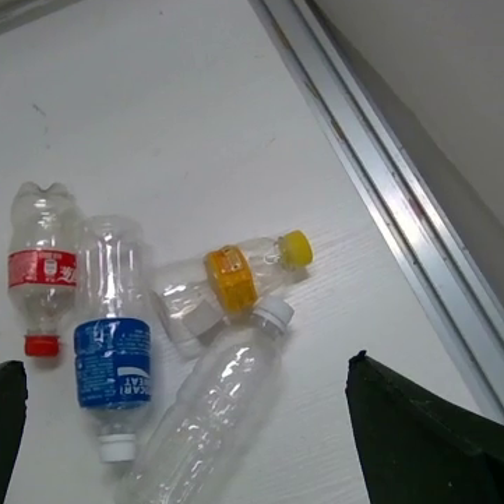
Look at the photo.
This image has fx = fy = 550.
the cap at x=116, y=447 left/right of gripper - left
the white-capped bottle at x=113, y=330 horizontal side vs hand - left
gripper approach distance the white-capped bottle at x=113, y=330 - 185 mm
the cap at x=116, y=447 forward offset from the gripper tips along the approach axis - 108 mm
